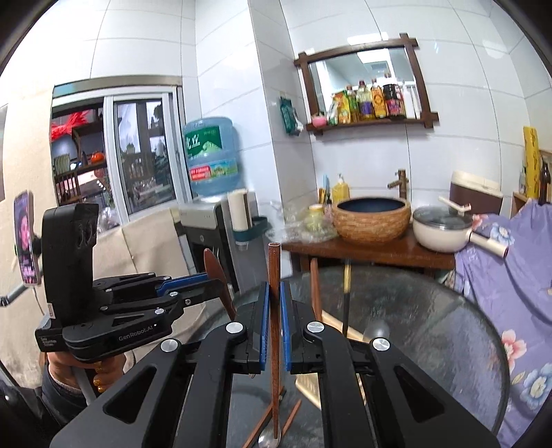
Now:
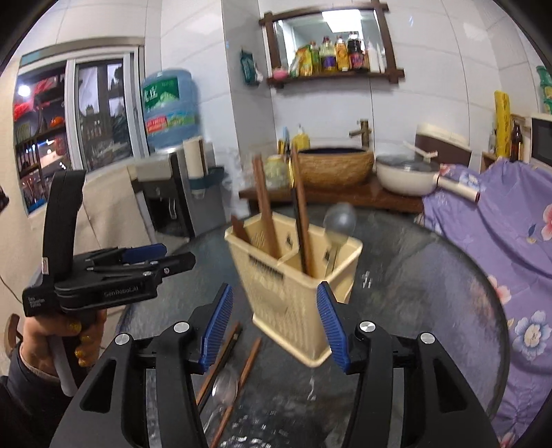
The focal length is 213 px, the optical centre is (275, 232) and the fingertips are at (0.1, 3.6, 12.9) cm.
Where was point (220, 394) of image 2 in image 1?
[266, 442]
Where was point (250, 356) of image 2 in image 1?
[291, 413]
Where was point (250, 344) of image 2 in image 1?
[292, 404]
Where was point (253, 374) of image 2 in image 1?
[293, 425]
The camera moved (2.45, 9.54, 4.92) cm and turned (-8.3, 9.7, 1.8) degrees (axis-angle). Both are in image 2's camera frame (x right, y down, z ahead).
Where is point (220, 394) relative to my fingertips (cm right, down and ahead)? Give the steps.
Same point in image 1: (266, 442)
Lens distortion: too large to triangulate
Estimated depth ≈ 19.9 cm
Right of the camera ≈ -6.8 cm
Down from the camera ≈ 20.0 cm
Offset = (right, down, depth) − fingertips = (-6.8, 20.0, 19.9) − (0.1, 3.6, 12.9) = (-6.9, 16.4, 7.0) cm
If I closed now, would that point be between the fingertips? no
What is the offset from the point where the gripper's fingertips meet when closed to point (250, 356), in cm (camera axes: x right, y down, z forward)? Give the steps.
Same point in image 1: (291, 413)
Lens distortion: too large to triangulate
Estimated depth ≈ 25.1 cm
Right of the camera ≈ -3.4 cm
Down from the camera ≈ 16.9 cm
Offset = (right, down, depth) − fingertips = (-3.4, 16.9, 25.1) − (0.1, 3.6, 12.9) = (-3.5, 13.3, 12.2) cm
If I closed now, would that point be between the fingertips? no
